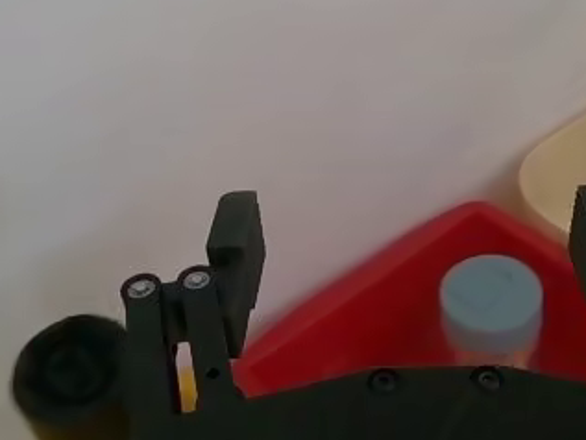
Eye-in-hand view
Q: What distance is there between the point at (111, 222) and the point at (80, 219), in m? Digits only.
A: 0.014
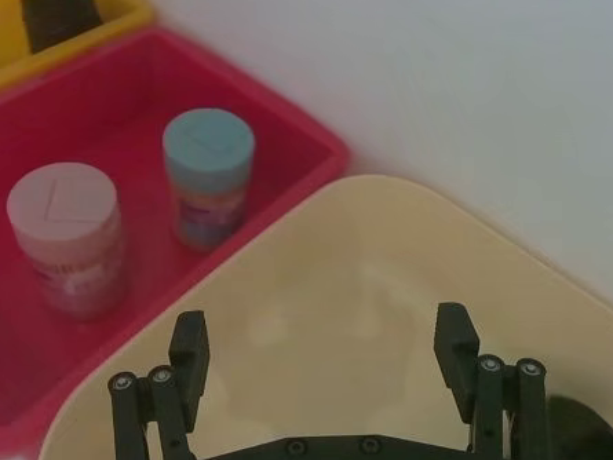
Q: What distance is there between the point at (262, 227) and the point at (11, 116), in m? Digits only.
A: 0.168
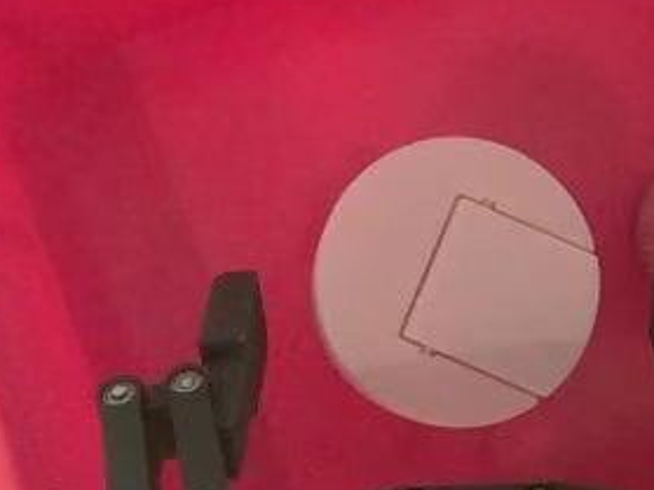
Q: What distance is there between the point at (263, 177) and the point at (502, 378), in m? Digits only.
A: 0.104
